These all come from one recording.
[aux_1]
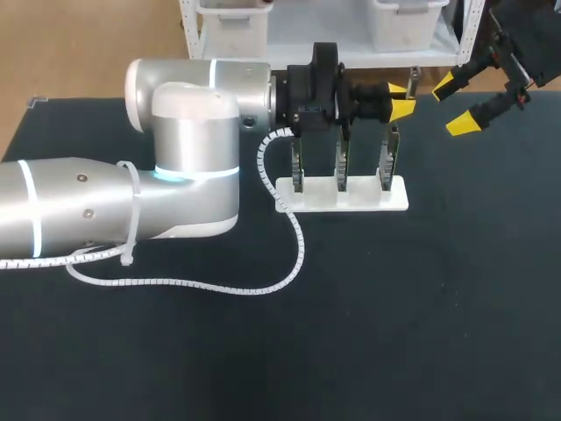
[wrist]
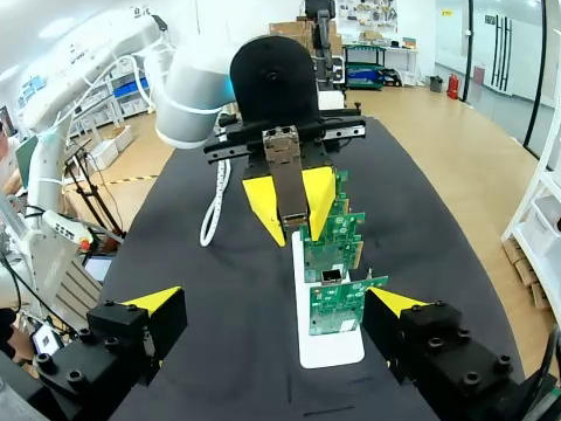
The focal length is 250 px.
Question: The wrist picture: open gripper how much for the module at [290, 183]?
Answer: 1.2 cm.

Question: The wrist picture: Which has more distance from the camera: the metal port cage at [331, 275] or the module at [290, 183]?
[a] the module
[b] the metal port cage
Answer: [b] the metal port cage

